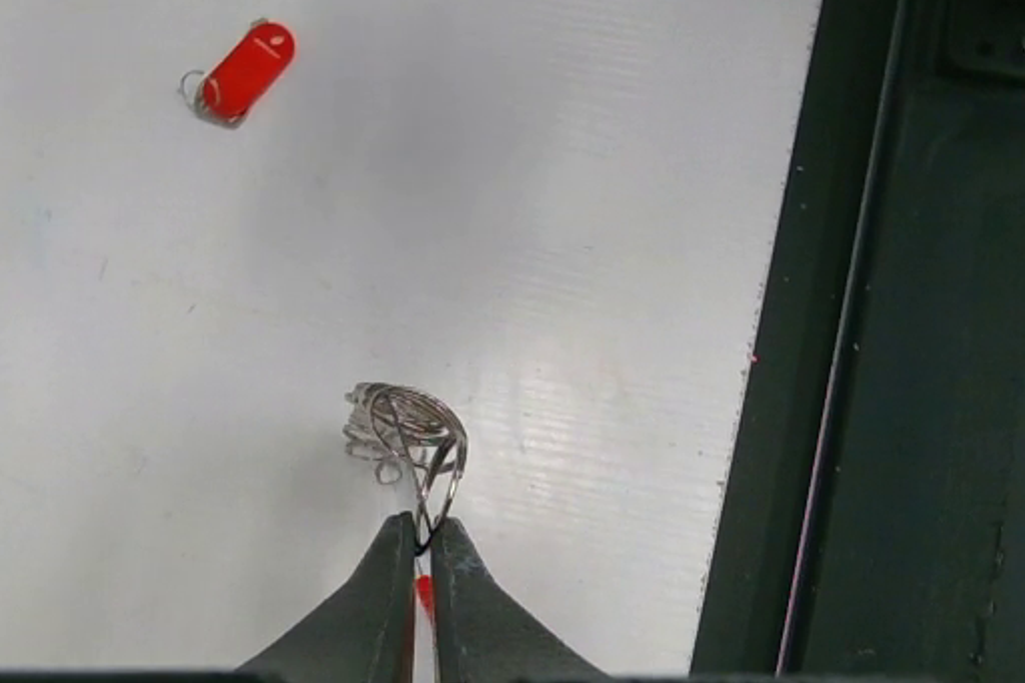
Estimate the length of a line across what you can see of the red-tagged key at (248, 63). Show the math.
Physical size ≈ 5.3 cm
Edges: (197, 115), (284, 27)
Apparent size = sqrt((284 - 197)^2 + (115 - 27)^2) = 124 px
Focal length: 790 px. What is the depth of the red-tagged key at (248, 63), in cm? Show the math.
Depth = focal length * physical size / apparent size = 790 * 5.3 / 124 = 33.8 cm
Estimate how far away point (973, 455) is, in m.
0.294
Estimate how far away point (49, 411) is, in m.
0.321
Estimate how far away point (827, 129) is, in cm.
32.2
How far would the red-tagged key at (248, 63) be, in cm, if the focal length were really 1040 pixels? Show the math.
Depth = focal length * physical size / apparent size = 1040 * 5.3 / 124 = 44.5 cm
